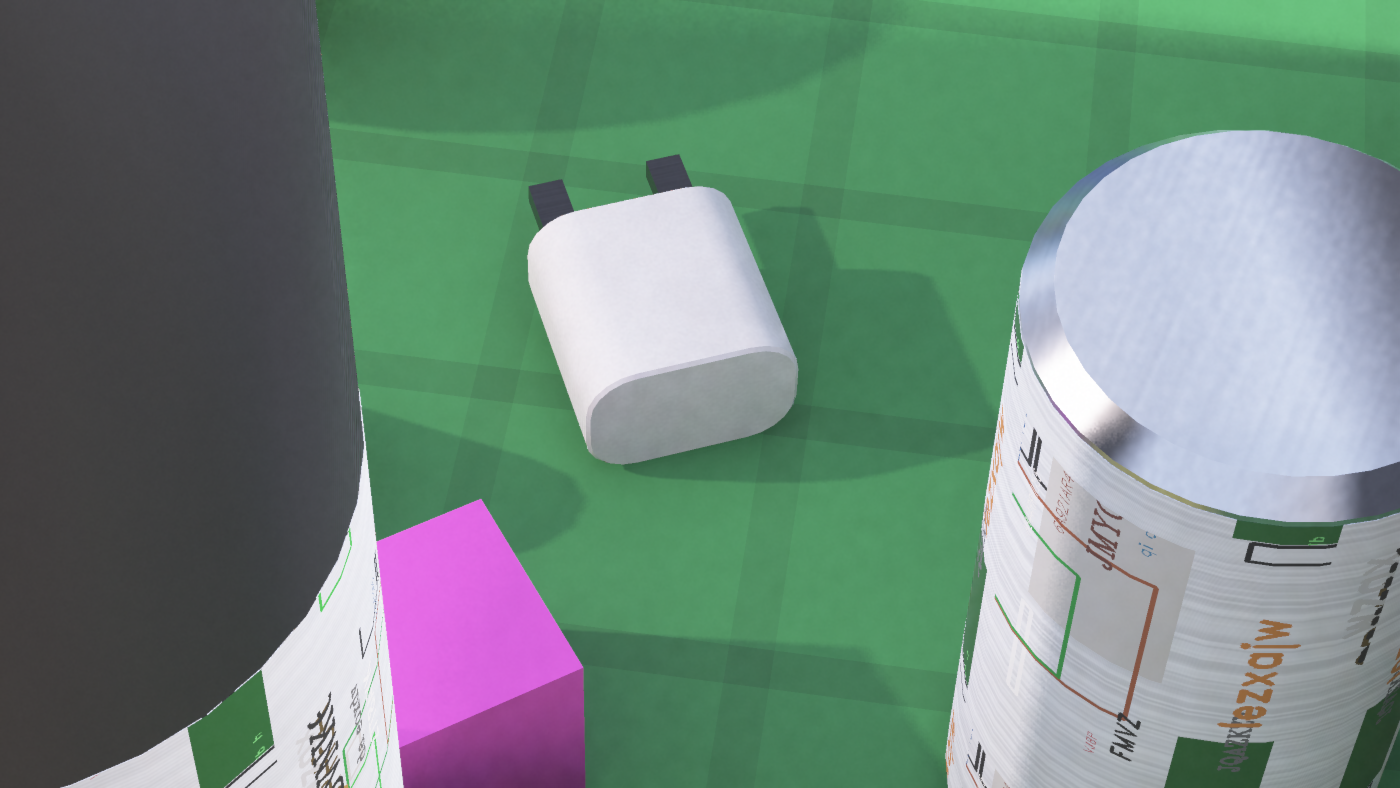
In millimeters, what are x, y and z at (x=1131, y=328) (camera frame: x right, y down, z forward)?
(55, -8, 384)

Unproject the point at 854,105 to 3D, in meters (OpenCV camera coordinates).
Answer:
(0.029, -0.055, 0.576)

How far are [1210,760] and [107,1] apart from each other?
22.4cm

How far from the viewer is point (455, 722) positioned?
1.468 feet

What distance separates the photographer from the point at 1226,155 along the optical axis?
403 millimetres

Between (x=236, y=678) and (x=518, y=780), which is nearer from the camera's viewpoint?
(x=236, y=678)

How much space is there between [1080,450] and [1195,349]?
20mm

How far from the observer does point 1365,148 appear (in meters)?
0.57

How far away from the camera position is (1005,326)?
54.3cm

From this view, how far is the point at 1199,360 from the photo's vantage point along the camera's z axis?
0.38 metres

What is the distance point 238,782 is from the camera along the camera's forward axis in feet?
1.05

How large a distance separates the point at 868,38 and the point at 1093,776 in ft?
0.67

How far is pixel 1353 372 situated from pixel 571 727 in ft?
0.47

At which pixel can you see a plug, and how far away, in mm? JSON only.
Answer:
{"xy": [658, 318], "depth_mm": 510}

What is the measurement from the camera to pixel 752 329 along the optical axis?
0.51 metres

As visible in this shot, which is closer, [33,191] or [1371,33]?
[33,191]

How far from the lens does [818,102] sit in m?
0.58

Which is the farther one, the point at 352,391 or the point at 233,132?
the point at 352,391
